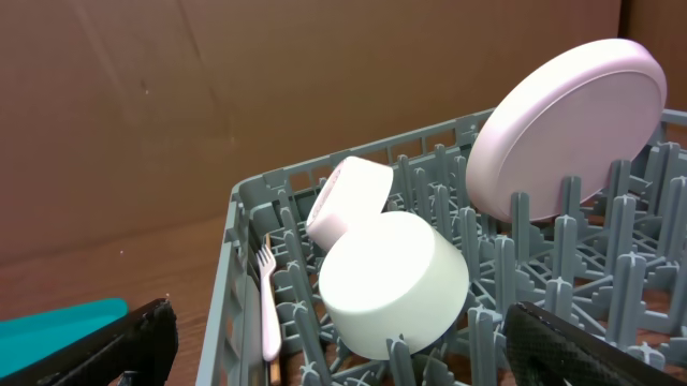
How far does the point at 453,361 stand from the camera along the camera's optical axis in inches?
10.79

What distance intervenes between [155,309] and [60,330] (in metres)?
0.473

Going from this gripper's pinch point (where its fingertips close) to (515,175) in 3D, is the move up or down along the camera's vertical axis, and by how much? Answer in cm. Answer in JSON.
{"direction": "up", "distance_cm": 4.9}

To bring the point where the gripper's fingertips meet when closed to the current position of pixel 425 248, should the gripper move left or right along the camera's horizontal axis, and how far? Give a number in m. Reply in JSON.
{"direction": "right", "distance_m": 0.061}

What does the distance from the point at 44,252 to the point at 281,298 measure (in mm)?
572

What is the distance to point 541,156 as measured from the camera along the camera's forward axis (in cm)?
29.0

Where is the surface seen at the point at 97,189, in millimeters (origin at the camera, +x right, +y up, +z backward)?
(-428, 4, -607)

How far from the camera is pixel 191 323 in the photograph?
389 mm

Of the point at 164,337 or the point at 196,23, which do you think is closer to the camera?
the point at 164,337

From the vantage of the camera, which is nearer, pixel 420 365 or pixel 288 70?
pixel 420 365

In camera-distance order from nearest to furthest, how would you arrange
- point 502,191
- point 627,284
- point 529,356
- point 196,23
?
1. point 529,356
2. point 627,284
3. point 502,191
4. point 196,23

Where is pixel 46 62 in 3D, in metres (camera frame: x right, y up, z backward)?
(-0.442, 0.194, -0.519)

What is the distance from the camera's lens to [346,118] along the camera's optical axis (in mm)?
590

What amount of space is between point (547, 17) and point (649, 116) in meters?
0.338

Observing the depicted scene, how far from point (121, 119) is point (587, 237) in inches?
26.00

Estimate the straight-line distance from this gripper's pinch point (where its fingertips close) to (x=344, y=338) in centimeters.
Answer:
17.9

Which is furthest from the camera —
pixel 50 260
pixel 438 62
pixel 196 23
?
pixel 50 260

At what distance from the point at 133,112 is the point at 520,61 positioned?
640 mm

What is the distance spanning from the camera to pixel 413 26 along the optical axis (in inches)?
21.27

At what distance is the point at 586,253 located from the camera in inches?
13.06

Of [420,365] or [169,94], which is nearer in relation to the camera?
[420,365]

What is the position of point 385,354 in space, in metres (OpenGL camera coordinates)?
(0.031, -0.111, -0.236)

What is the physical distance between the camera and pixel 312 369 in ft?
0.624

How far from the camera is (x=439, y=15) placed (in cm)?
53.7

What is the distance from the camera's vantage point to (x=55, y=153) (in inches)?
22.68

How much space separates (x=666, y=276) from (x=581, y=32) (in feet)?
1.475

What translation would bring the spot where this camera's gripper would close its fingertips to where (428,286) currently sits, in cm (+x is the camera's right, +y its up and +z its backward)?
(5.9, -2.9, -13.6)
